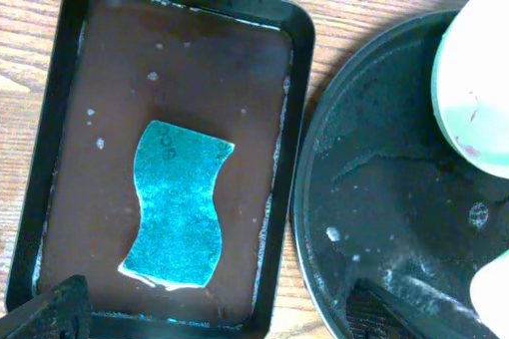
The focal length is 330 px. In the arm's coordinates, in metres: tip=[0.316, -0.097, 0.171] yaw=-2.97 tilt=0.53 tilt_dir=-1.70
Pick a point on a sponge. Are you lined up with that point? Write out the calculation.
Sponge: at (172, 259)
Where the gripper would land: (182, 231)
Error right in the image ≈ -0.008 m
Error up in the image ≈ -0.023 m
Image right, in the arm's axes = (cos(yaw), sin(yaw)) = (cos(-2.97), sin(-2.97)) = (-0.985, -0.171)
Image up, in the arm's axes = (-sin(yaw), cos(yaw)) = (0.171, -0.985)
Move = error right × image right + error up × image up = -0.008 × (-0.985, -0.171) + (-0.023) × (0.171, -0.985) = (0.004, 0.024) m
Goal = tip + move = (0.316, -0.097) + (0.004, 0.024) = (0.320, -0.073) m
Distance to move = √(0.004² + 0.024²) = 0.024 m
Lined up (within 0.02 m)? 0.024 ≥ 0.02, so no
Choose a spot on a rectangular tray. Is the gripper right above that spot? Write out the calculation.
Rectangular tray: at (278, 14)
Where the gripper would land: (182, 231)
Error right in the image ≈ 0.072 m
Error up in the image ≈ 0.175 m
Image right, in the arm's axes = (cos(yaw), sin(yaw)) = (cos(-2.97), sin(-2.97)) = (-0.985, -0.171)
Image up, in the arm's axes = (-sin(yaw), cos(yaw)) = (0.171, -0.985)
Move = error right × image right + error up × image up = 0.072 × (-0.985, -0.171) + 0.175 × (0.171, -0.985) = (-0.041, -0.185) m
Goal = tip + move = (0.316, -0.097) + (-0.041, -0.185) = (0.275, -0.282) m
Distance to move = √((-0.041)² + (-0.185)²) = 0.189 m
Lined up (within 0.02 m)? 0.189 ≥ 0.02, so no
